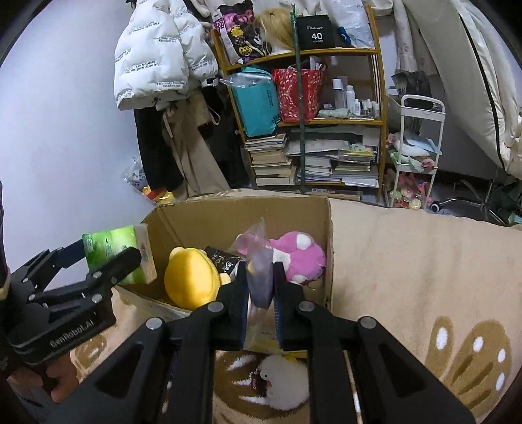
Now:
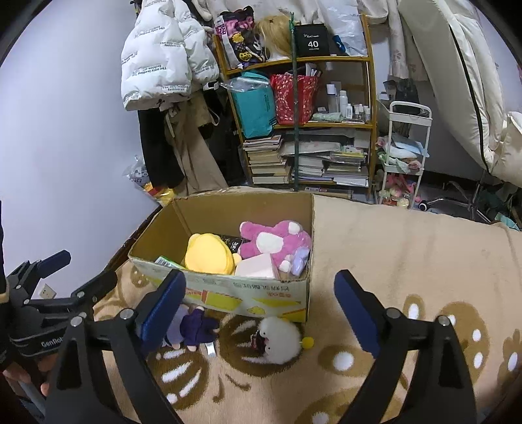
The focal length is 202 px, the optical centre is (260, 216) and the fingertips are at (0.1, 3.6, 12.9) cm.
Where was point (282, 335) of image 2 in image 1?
[287, 380]
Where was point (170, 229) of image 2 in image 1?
[156, 240]
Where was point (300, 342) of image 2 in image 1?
[309, 385]
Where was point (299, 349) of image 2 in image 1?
[307, 394]
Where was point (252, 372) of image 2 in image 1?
[252, 413]
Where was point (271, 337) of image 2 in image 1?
[275, 381]
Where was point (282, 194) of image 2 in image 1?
[289, 199]
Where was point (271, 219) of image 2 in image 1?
[275, 230]
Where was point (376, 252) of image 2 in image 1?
[400, 267]
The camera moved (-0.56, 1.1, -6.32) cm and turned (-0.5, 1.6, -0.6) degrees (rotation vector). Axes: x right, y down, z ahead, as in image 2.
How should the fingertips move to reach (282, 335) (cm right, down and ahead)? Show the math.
In image 1: (287, 380)
Lens distortion: too large to triangulate
Estimated depth ≈ 20.4 cm
Right of the camera ≈ 2.5 cm
Down from the camera ≈ 13.8 cm
From the fingertips = (right, down, depth) - fingertips = (2.5, 13.8, 20.4) - (0.1, 3.6, 12.9) = (2.4, 10.2, 7.5) cm
Is that point where the fingertips would close? no
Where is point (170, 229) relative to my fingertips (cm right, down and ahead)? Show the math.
In image 1: (156, 240)
Lens distortion: too large to triangulate
Estimated depth ≈ 33.6 cm
Right of the camera ≈ -16.0 cm
Down from the camera ≈ 2.4 cm
From the fingertips = (right, down, depth) - fingertips = (-16.0, 2.4, 33.6) - (0.1, 3.6, 12.9) = (-16.1, -1.2, 20.7) cm
Is that point where the fingertips would close? no
